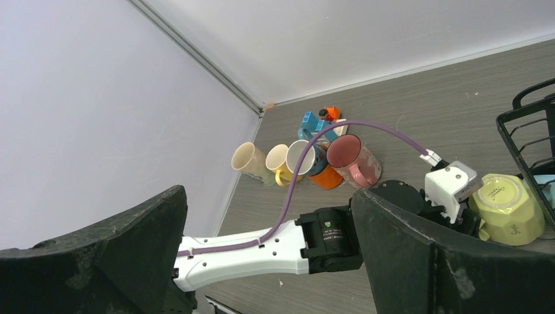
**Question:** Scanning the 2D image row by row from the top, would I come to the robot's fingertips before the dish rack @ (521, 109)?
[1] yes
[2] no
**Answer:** [2] no

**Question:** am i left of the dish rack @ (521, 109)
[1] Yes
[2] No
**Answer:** [1] Yes

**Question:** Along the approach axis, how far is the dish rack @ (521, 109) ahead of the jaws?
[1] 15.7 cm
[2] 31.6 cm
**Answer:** [1] 15.7 cm

